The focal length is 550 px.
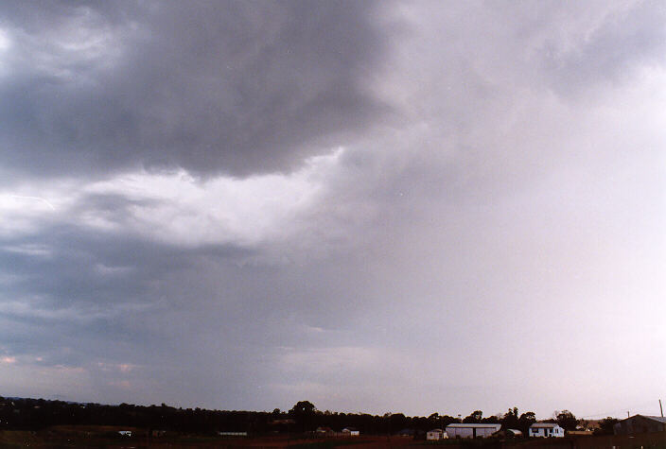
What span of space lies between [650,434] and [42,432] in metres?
79.6

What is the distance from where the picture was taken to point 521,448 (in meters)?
42.1

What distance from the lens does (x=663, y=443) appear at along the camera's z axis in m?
54.2

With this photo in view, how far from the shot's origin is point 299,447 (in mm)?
60938

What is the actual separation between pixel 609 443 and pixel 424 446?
695 inches

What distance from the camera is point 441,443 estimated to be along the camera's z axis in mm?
51000

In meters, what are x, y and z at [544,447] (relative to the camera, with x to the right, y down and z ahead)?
(16.97, 17.92, 44.00)

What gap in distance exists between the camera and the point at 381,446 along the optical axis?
5009cm

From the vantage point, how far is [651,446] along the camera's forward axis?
50.6m

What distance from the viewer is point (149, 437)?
244 ft

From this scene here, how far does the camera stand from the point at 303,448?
2418 inches

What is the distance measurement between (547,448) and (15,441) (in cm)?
4792

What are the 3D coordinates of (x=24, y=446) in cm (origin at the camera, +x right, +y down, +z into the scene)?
(-2559, 1842, 4541)

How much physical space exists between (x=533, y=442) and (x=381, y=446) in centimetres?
1324

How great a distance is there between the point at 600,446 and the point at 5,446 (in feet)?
168

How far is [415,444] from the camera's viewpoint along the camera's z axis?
47.3 m

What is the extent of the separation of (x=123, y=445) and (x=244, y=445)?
11.4 metres

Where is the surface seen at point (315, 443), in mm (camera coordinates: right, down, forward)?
(-2331, 29229, 73000)
